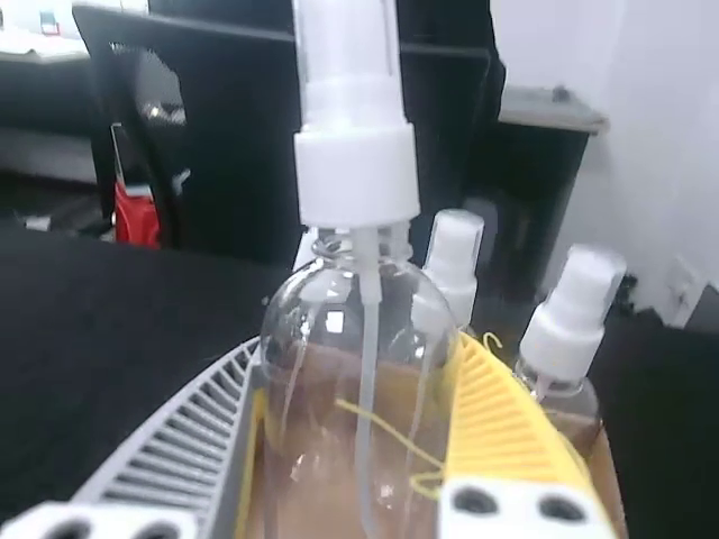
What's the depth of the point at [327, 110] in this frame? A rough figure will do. 9 centimetres
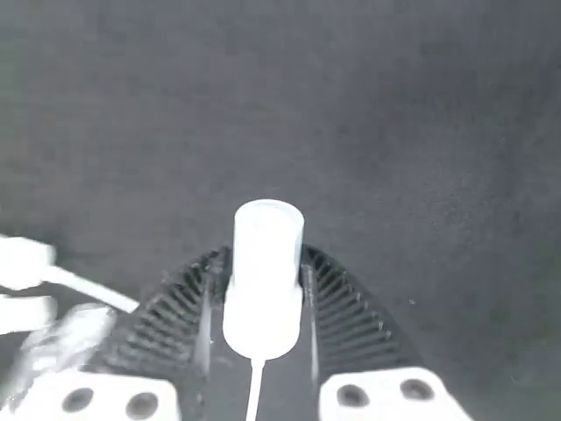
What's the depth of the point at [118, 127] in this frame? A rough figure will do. 19 centimetres
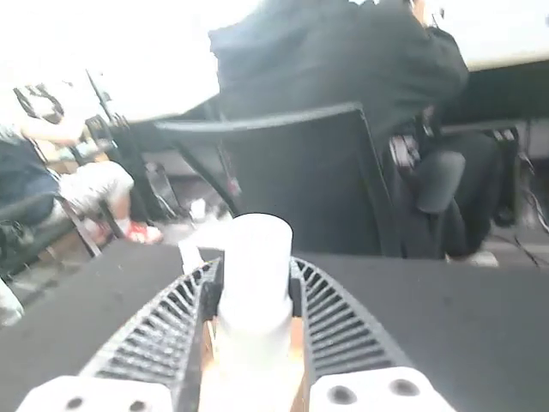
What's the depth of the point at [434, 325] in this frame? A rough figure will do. 39 centimetres
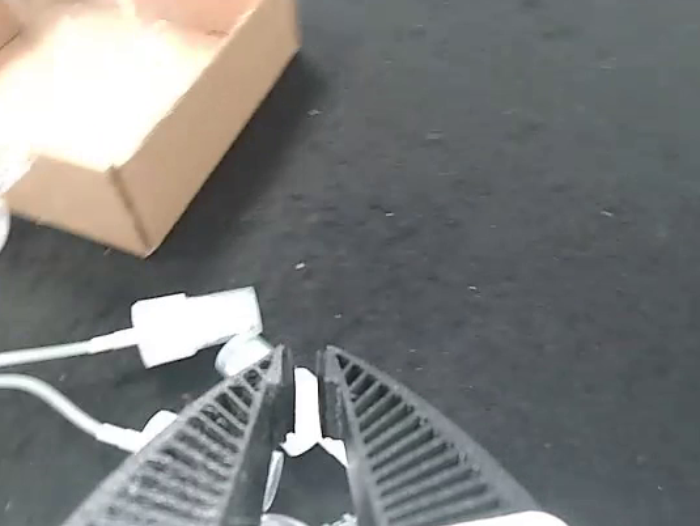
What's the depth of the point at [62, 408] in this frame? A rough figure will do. 20 centimetres
